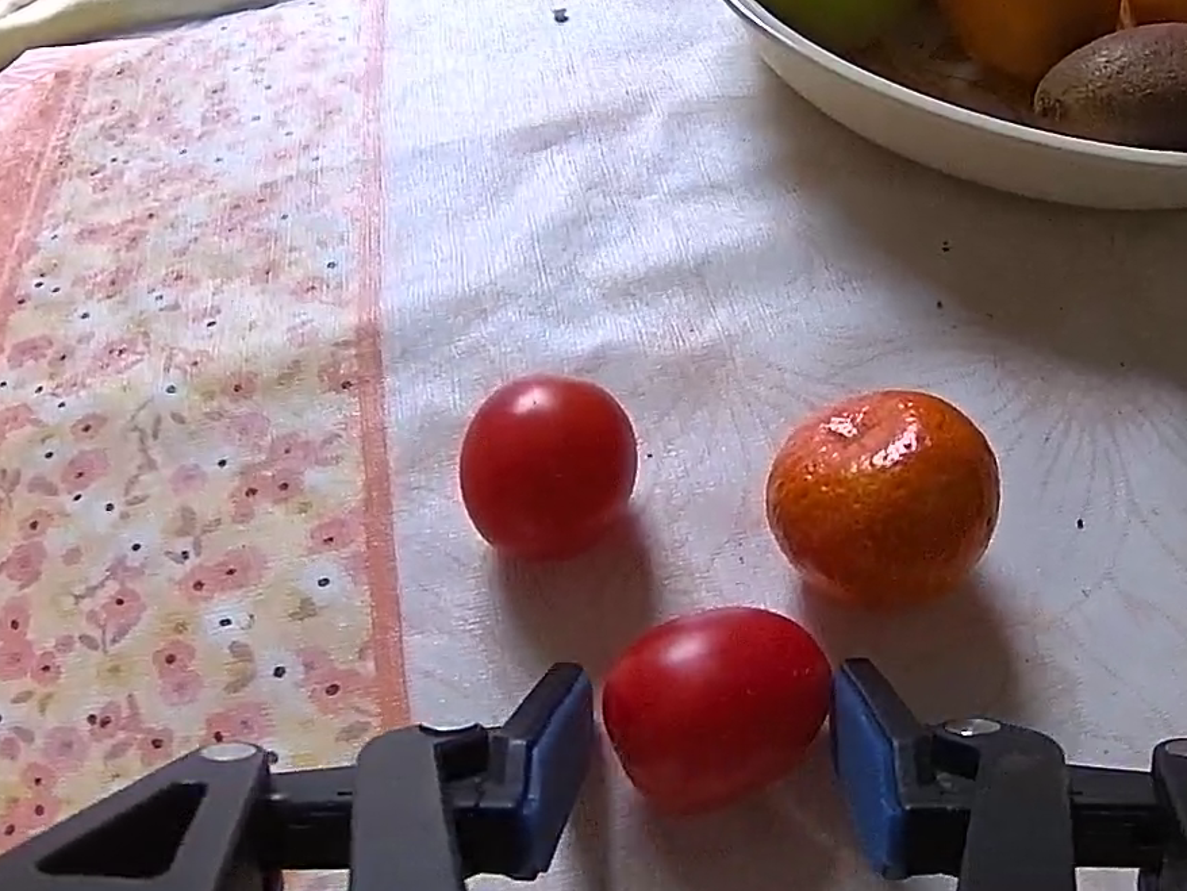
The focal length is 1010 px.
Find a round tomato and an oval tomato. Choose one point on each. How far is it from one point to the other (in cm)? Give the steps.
Round tomato: at (548, 465), depth ≈ 17.2 cm
Oval tomato: at (719, 709), depth ≈ 14.2 cm
Difference across the image ≈ 4.6 cm
Depth difference = 17.2 - 14.2 = 3.0 cm
Straight-line distance = √(difference across the image² + depth difference²) = √(4.6² + 3.0²) = 5.5 cm
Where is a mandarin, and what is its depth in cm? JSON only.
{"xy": [882, 499], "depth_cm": 16.0}
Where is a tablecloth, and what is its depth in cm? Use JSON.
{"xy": [1136, 361], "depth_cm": 21.4}
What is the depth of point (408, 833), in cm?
8.3
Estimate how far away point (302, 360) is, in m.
0.212
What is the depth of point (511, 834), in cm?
10.5
